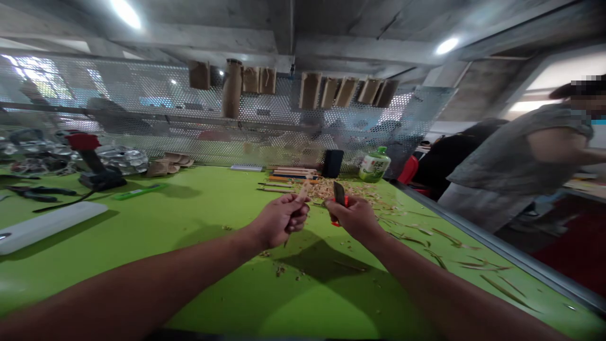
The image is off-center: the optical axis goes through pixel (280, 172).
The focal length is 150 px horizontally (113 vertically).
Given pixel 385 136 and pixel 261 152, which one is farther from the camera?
pixel 261 152

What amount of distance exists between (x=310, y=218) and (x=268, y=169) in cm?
39.4

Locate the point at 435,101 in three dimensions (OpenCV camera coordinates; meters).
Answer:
(0.578, -0.355, 0.562)

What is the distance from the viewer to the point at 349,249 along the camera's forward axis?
0.319 m

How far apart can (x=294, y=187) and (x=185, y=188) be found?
0.388 m

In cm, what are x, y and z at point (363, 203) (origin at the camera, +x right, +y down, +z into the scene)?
(14.9, 7.3, 27.3)

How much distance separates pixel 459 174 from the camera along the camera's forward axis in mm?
907

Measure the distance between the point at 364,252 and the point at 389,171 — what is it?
0.644 m

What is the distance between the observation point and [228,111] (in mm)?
546

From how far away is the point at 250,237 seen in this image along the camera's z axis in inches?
9.08

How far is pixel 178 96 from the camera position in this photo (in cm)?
669.5

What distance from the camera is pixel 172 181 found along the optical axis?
56.5 centimetres

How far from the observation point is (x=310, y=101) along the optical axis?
0.560m

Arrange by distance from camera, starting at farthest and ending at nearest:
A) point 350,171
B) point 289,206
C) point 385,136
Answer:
point 350,171 > point 385,136 > point 289,206

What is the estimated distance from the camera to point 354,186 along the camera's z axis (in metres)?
0.638

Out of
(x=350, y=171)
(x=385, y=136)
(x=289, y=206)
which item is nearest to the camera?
(x=289, y=206)

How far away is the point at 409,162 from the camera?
55.19 inches

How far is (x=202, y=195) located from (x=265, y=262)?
1.069ft

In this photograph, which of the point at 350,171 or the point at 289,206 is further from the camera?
the point at 350,171

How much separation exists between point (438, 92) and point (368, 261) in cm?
77.9

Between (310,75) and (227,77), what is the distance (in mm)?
284

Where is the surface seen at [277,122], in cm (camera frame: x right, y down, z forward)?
(-11.8, -183.7, 411.7)
